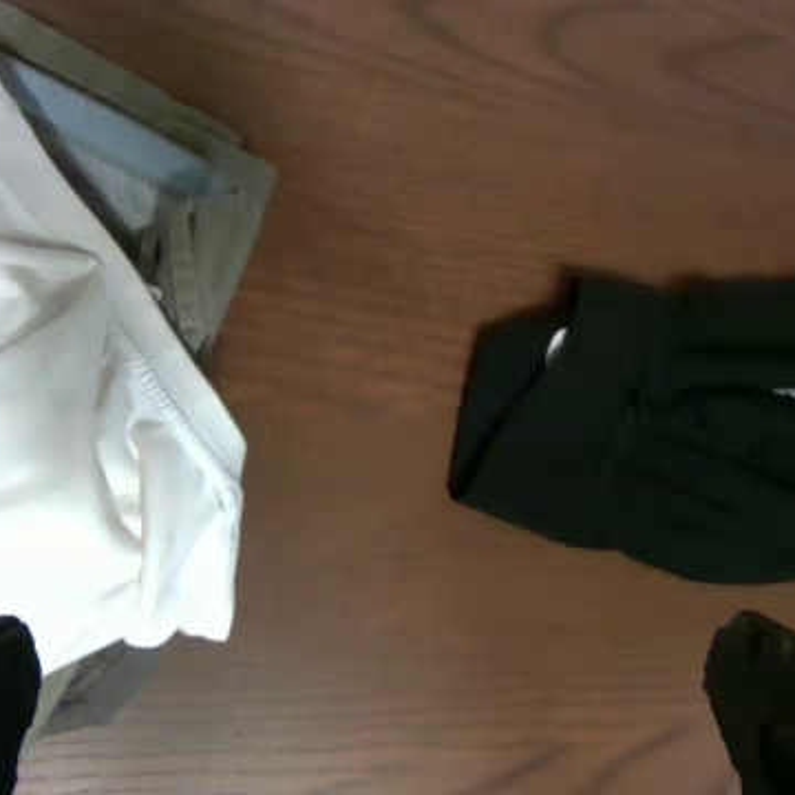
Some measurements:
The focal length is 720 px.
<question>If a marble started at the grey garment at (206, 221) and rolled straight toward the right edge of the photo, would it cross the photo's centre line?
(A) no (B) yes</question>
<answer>B</answer>
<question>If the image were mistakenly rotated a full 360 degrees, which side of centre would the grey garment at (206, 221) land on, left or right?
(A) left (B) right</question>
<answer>A</answer>
